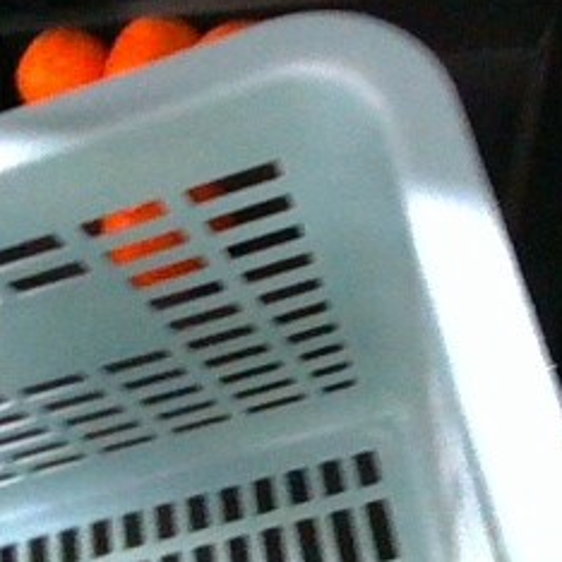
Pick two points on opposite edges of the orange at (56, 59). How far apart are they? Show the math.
Physical size ≈ 8.4 cm
Endpoints: (14, 76), (102, 43)
Size in the image = √((102 − 14)² + (76 − 43)²) = 94 px
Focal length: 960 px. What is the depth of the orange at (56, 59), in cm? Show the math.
Depth = focal length × physical size ÷ size in the image = 960 × 8.4 ÷ 94 = 85.8 cm
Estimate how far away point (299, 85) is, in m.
0.228
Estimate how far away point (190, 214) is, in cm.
25.4
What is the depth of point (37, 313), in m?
0.284
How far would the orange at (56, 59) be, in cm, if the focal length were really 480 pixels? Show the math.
Depth = focal length × physical size ÷ size in the image = 480 × 8.4 ÷ 94 = 42.9 cm
